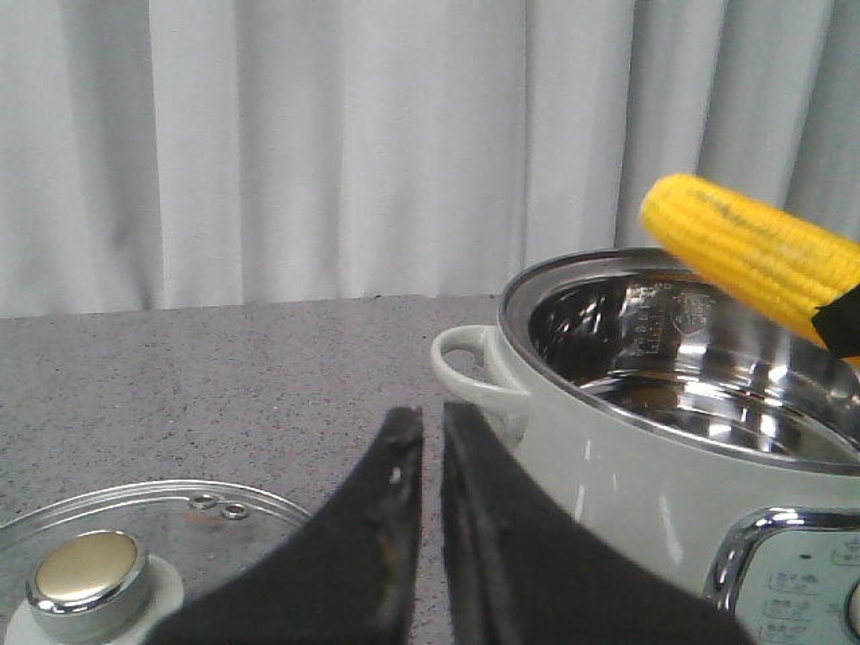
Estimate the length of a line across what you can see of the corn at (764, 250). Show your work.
Physical size ≈ 4.2 cm
Endpoints: (739, 299), (785, 213)
Size in pixels = √((785 − 739)² + (299 − 213)²) = 98 px
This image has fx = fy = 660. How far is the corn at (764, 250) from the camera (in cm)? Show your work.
Distance from the camera = focal length × physical size ÷ size in pixels = 660 × 4.2 ÷ 98 = 28.3 cm
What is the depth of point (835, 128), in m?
0.775
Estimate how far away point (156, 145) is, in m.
0.628
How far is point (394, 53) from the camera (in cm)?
61.7
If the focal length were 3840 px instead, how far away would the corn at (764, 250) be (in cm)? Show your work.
Distance from the camera = focal length × physical size ÷ size in pixels = 3840 × 4.2 ÷ 98 = 164.6 cm
